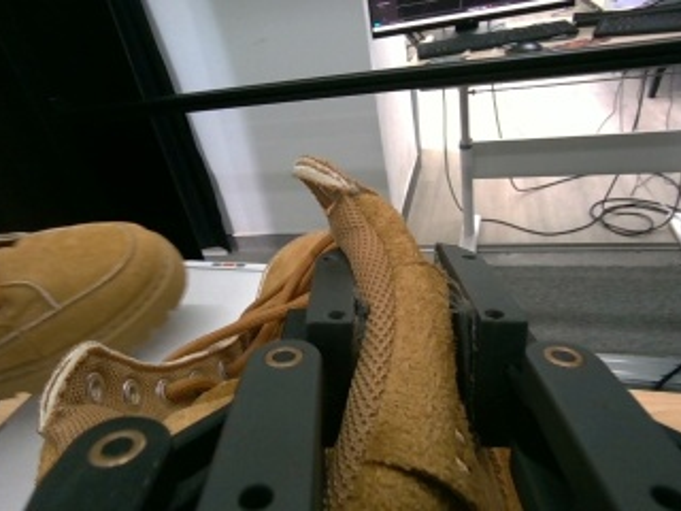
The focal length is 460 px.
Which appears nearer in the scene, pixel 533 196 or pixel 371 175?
pixel 371 175

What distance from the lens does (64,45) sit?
1.264m

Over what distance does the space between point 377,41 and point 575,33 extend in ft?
1.967

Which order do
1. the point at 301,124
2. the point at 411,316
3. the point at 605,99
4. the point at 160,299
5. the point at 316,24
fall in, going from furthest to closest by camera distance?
the point at 605,99 > the point at 301,124 > the point at 316,24 > the point at 160,299 > the point at 411,316

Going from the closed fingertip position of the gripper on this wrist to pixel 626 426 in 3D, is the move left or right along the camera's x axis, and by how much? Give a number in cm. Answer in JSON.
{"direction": "right", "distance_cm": 2.3}

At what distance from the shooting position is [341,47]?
1.460 meters

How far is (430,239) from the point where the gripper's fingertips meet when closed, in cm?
177.8

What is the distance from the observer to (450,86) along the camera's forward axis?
0.942 meters

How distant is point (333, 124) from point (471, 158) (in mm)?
501

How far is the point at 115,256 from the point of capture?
308 mm

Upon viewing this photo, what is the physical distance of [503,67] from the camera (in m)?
0.888

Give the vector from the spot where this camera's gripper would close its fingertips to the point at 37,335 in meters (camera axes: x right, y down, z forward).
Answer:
(-0.189, 0.040, 0.161)

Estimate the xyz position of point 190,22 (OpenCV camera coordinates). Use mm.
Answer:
(-491, -766, 1528)

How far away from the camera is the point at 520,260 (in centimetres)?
164.3

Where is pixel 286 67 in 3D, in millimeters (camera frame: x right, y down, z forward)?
(-178, -624, 1536)

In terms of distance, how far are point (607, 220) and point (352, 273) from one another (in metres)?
1.943

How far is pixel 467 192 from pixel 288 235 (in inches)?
29.64

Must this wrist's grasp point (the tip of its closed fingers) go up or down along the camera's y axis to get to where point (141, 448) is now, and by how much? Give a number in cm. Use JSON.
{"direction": "down", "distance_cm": 1.8}

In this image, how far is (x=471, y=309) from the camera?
82 millimetres

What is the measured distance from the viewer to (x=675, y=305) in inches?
52.42

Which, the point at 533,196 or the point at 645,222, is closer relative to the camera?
the point at 645,222

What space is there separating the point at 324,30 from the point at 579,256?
114.8 cm

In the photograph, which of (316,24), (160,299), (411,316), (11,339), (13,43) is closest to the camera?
(411,316)

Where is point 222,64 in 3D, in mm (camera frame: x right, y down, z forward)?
(-401, -651, 1589)

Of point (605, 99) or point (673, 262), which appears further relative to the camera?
point (605, 99)

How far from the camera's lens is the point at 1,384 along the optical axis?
0.886 feet
